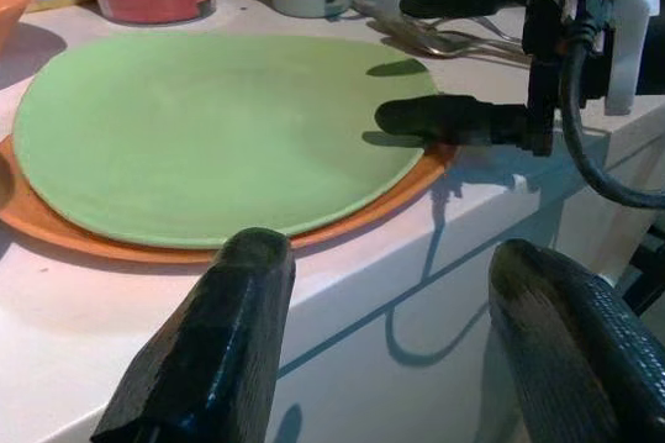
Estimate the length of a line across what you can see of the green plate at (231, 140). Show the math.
Physical size ≈ 20.0 cm
Edges: (14, 140), (421, 140)
Size in the image = 421 - 14 = 407 px
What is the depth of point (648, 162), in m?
0.41
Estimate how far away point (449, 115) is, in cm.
24.7
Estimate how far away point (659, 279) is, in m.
0.99
